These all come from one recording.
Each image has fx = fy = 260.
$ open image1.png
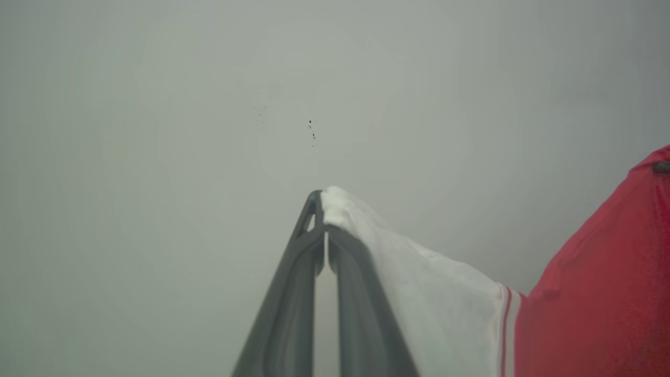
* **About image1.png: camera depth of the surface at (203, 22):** 40.6 cm
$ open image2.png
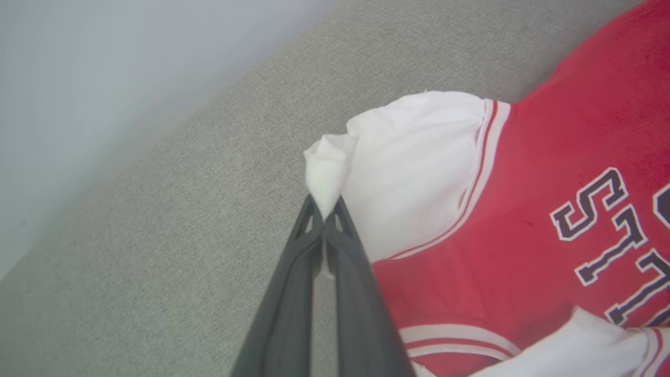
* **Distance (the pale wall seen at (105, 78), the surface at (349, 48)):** 33.9 cm
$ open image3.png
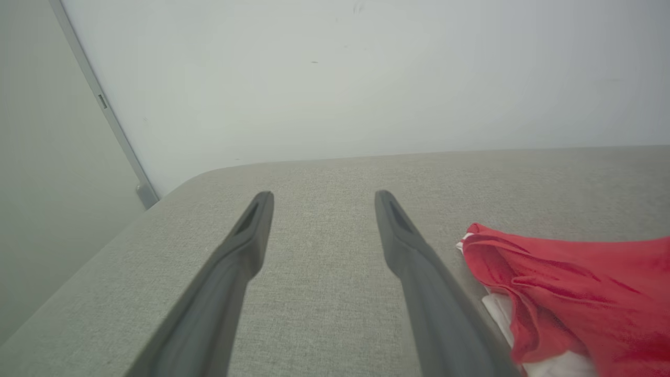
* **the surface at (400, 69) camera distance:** 57.2 cm
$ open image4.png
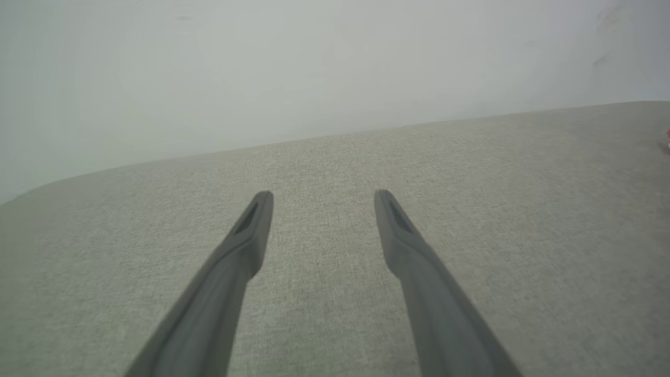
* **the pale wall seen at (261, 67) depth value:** 46.5 cm
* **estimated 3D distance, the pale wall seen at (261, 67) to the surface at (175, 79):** 15.8 cm
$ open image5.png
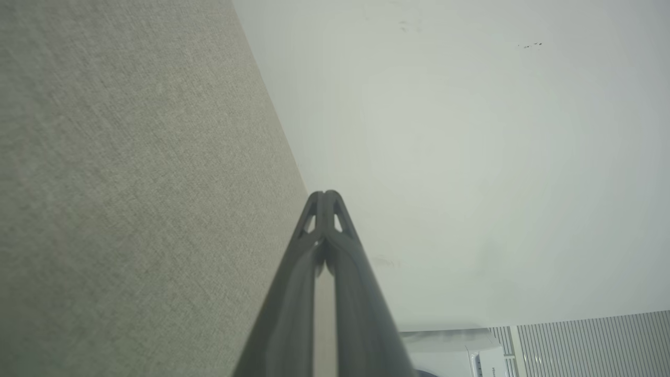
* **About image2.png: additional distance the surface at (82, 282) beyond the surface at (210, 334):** 3.6 cm
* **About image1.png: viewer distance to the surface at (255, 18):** 41.6 cm
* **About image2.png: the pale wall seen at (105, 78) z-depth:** 33.7 cm
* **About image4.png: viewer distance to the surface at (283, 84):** 48.6 cm
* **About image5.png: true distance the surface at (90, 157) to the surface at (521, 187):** 86.5 cm
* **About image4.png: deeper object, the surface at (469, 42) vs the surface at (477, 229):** the surface at (469, 42)
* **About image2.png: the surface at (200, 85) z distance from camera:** 42.4 cm
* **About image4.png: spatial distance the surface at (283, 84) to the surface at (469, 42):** 37.2 cm
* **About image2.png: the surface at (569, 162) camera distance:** 19.8 cm
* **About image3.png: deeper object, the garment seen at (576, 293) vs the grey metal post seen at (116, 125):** the grey metal post
